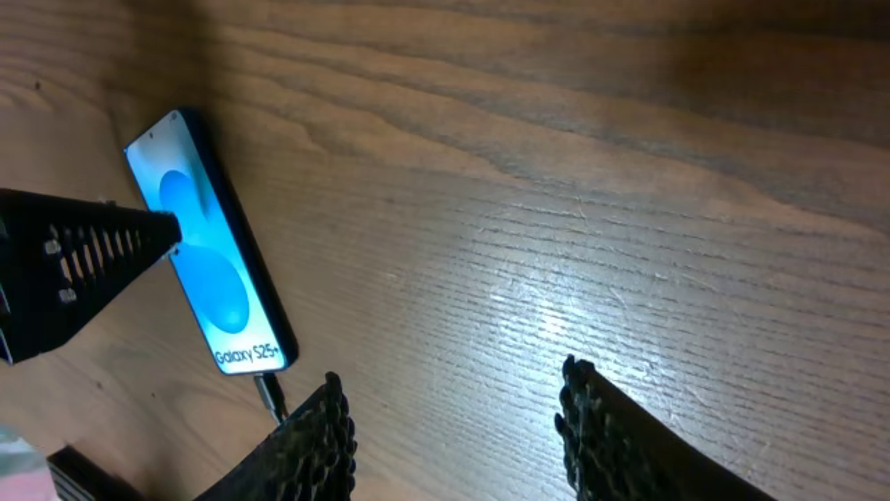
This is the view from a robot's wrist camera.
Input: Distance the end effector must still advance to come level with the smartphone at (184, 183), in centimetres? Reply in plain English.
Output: The approach depth from the fingertips to the smartphone at (184, 183) is about 17.6 cm.
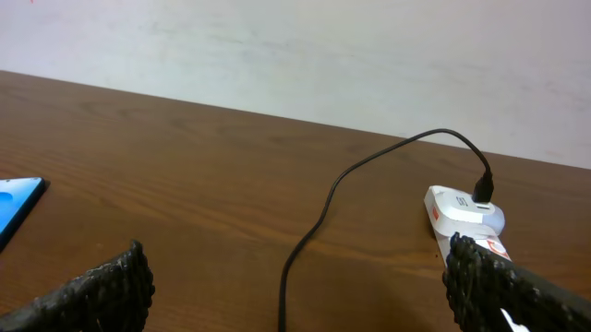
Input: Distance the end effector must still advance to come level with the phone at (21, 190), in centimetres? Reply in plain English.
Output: The approach depth from the fingertips to the phone at (21, 190) is about 22.7 cm.
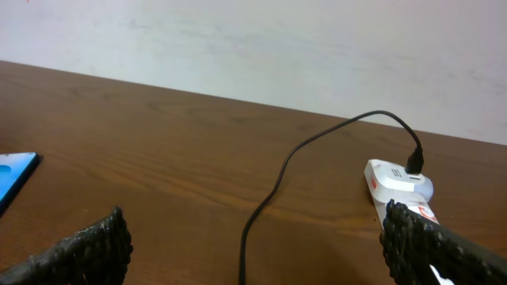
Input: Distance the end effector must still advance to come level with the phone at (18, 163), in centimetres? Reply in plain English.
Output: The approach depth from the fingertips to the phone at (18, 163) is about 22.8 cm.
